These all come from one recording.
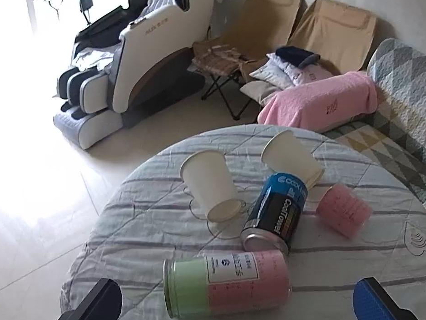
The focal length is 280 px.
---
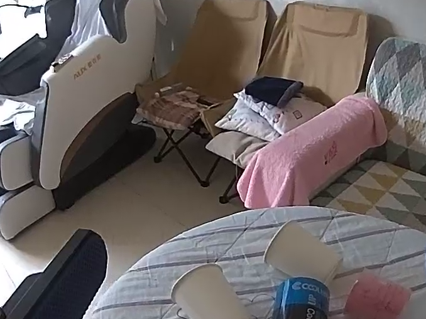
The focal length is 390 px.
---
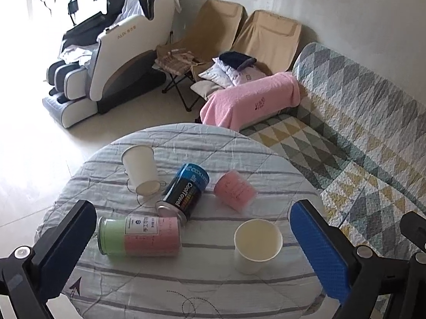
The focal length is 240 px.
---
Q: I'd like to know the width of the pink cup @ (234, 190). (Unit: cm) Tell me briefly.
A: It's about 7.2 cm across.
